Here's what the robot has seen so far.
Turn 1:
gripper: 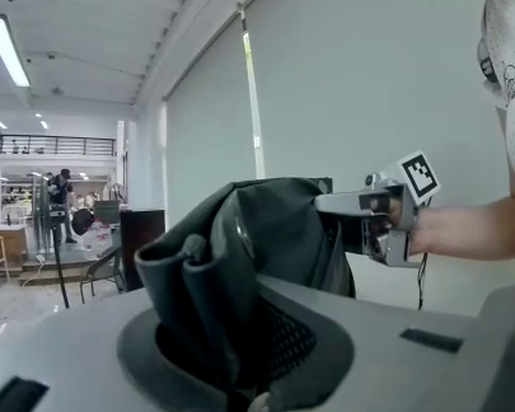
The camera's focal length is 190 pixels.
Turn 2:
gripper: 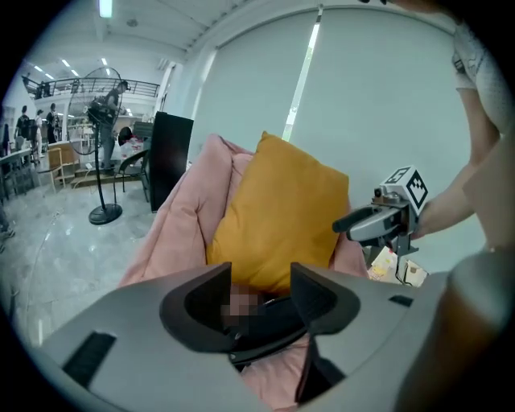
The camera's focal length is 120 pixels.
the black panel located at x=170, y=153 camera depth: 105 cm
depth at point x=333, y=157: 66 cm
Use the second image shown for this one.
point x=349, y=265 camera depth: 32 cm
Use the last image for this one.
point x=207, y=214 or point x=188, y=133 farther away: point x=188, y=133
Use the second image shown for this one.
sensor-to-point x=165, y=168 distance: 108 cm
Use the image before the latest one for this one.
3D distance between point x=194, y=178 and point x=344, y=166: 138 cm
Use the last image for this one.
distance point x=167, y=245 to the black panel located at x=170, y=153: 125 cm
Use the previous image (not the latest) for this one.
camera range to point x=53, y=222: 104 cm
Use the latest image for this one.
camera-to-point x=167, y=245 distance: 23 cm
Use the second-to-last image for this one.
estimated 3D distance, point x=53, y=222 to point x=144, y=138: 182 cm
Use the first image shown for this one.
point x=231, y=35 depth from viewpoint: 116 cm
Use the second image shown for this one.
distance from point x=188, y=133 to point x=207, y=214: 122 cm
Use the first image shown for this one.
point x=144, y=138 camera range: 243 cm
